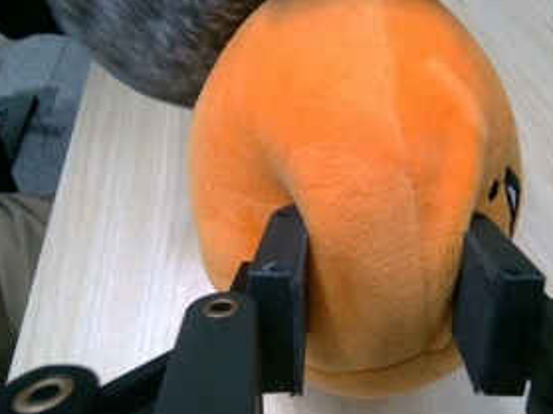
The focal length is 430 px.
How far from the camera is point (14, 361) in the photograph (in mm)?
179

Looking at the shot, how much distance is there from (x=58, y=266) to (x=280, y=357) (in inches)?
6.35

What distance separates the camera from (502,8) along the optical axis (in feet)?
1.099

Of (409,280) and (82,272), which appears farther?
(82,272)

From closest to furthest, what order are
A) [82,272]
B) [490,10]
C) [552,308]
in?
[552,308], [82,272], [490,10]

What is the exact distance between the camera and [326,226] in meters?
0.084

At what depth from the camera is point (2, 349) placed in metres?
0.288

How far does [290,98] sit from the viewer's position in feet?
0.352

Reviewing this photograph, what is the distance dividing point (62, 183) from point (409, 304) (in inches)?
8.21

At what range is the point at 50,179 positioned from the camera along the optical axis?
118.0cm

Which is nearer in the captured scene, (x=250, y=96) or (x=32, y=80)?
(x=250, y=96)

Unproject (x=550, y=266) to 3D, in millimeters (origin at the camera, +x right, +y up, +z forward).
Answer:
(126, -27, 183)

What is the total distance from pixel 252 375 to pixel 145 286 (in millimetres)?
150

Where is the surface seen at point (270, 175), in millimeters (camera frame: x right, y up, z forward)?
(-1, 7, 95)

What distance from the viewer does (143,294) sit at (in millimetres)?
193

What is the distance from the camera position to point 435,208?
0.266 feet

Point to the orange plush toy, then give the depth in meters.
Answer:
[359,147], 0.082 meters

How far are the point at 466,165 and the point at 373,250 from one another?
0.026 metres
